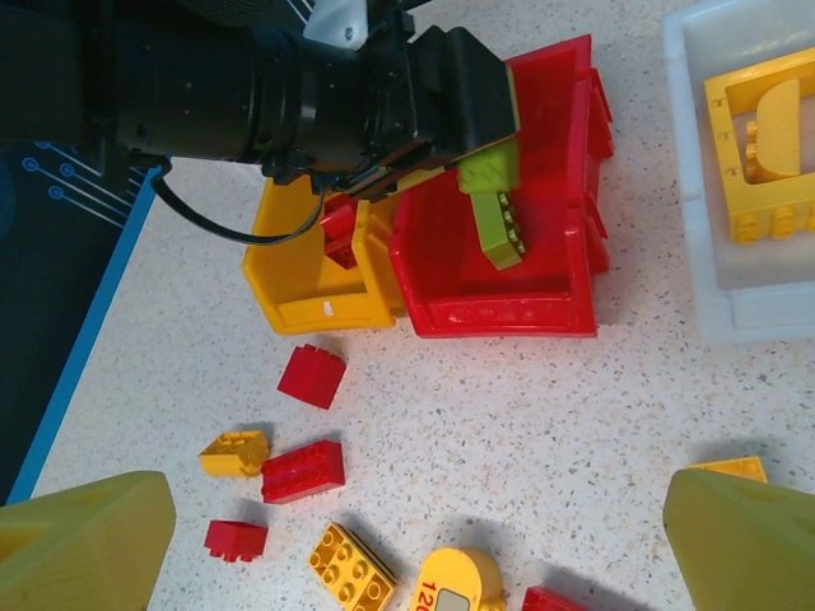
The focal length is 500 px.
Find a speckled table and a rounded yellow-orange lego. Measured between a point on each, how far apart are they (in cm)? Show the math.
Speckled table: pixel (611, 420), depth ≈ 28.7 cm
Rounded yellow-orange lego: pixel (448, 589), depth ≈ 26.6 cm
Offset across the image ≈ 12.9 cm
Depth offset = 28.7 − 26.6 = 2.1 cm
Distance = √(offset across the image² + depth offset²) = √(12.9² + 2.1²) = 13.1 cm
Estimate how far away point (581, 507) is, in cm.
27.7
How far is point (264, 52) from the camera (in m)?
0.19
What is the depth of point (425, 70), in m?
0.22
